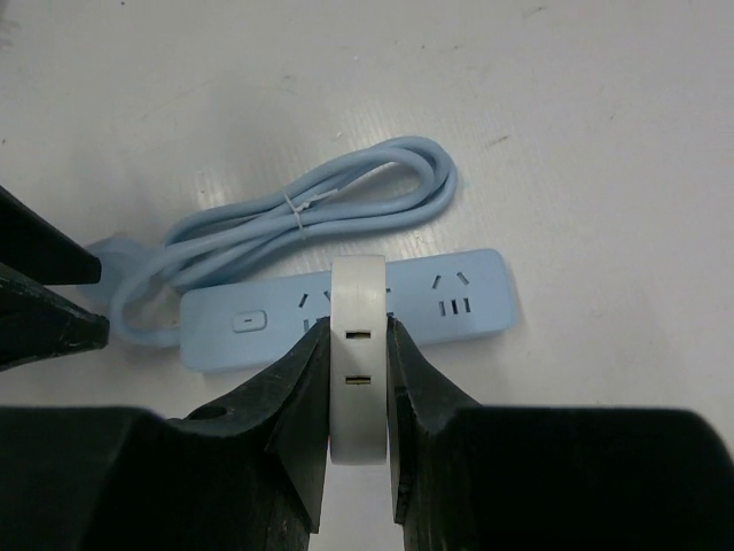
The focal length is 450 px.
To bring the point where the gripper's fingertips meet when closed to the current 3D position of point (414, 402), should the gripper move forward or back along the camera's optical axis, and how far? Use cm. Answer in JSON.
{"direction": "back", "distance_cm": 6.8}

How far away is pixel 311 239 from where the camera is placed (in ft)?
0.88

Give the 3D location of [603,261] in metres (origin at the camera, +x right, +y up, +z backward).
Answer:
(0.133, 0.007, -0.261)

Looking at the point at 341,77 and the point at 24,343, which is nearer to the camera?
the point at 24,343

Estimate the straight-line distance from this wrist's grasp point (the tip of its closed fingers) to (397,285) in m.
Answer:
0.09

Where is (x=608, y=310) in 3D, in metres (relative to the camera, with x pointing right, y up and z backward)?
(0.134, -0.021, -0.258)

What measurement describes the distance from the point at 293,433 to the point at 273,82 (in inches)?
9.70

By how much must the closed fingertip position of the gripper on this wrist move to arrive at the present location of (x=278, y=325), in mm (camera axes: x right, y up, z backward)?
(-46, -9, -87)

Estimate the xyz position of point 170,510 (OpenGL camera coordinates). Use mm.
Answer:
(-21, -24, -46)

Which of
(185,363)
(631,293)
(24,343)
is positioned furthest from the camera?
(631,293)

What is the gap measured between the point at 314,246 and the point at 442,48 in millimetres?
145

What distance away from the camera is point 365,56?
0.909ft

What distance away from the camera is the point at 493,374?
257mm

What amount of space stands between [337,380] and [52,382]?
9.02 inches

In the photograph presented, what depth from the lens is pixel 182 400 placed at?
0.858 feet

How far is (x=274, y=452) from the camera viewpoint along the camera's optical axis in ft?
0.24

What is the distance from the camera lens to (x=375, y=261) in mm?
139

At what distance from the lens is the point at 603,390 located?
254 millimetres

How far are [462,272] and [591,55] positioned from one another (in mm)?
162

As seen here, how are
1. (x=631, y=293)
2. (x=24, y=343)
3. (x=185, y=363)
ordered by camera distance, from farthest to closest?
(x=631, y=293) > (x=185, y=363) > (x=24, y=343)

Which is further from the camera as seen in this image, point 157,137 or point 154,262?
point 157,137

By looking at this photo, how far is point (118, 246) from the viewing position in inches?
9.41

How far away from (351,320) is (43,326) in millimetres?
125

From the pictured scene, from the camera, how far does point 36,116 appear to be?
0.28 meters

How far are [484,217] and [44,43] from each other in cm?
29.9

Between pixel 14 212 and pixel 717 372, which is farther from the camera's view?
pixel 717 372

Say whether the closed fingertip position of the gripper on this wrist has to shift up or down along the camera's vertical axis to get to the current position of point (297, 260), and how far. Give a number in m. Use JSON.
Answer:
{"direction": "up", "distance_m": 0.026}
